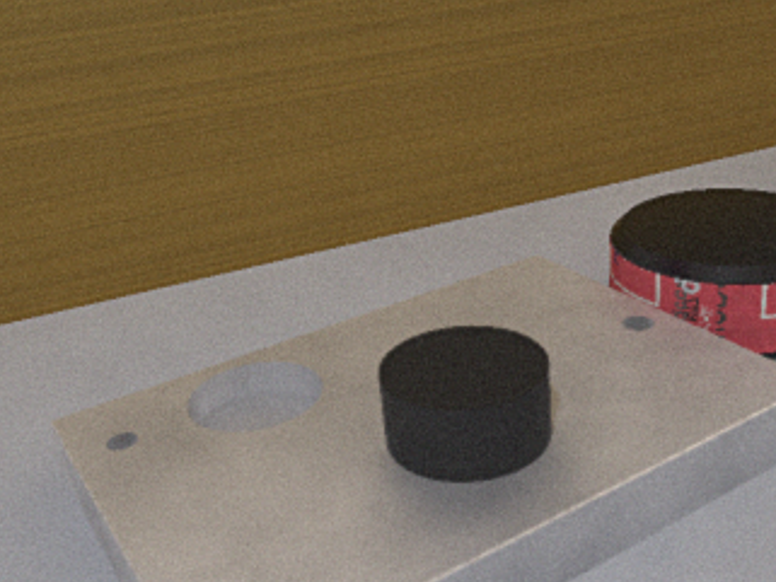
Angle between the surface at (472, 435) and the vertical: 0 deg
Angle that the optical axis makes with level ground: 24 deg
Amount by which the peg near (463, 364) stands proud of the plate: 0.02 m
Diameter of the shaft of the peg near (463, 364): 0.04 m
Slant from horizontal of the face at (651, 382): 0 deg
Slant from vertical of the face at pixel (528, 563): 0 deg
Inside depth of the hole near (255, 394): 0.01 m
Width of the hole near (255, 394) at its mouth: 0.04 m
